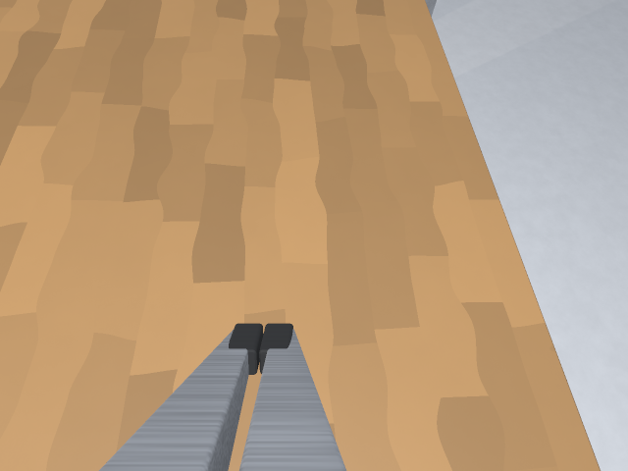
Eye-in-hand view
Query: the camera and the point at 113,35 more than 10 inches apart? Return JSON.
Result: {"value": true}
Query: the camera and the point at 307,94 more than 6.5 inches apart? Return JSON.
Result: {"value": true}
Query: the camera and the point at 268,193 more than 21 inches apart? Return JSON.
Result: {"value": false}
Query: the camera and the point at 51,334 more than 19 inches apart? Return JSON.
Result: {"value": false}
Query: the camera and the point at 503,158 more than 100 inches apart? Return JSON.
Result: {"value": false}
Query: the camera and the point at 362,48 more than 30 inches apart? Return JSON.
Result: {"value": false}
